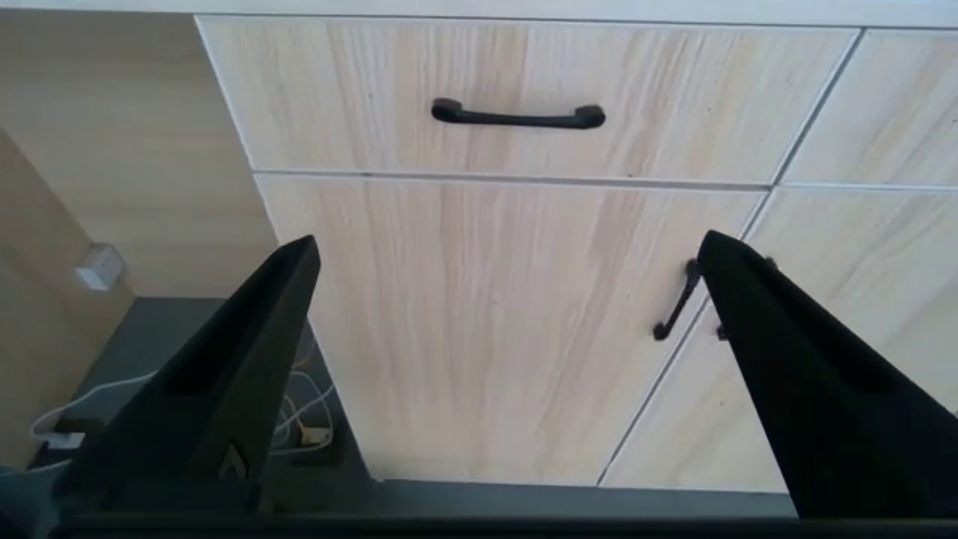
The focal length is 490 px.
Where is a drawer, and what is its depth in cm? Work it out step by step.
Position in the image: (374, 90)
Edges: (225, 92), (808, 106)
Apparent span = √((808 - 225)² + (106 - 92)²) = 583 px
True span ≈ 45.7 cm
Depth = focal length × true span / apparent span = 490 × 45.7 / 583 = 38.4 cm
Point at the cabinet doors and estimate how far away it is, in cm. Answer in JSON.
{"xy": [494, 330], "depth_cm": 62.0}
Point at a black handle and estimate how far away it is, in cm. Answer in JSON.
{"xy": [518, 120], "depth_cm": 37.4}
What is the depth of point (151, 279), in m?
1.332
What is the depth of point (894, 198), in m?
0.476
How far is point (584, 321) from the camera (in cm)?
60.9
